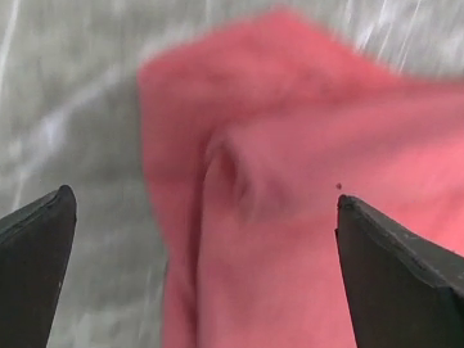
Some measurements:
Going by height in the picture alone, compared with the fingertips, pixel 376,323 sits lower.
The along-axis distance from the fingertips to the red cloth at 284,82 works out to 4.6 inches.
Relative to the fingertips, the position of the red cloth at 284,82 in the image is higher.
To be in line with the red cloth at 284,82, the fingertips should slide 1.5 inches right.
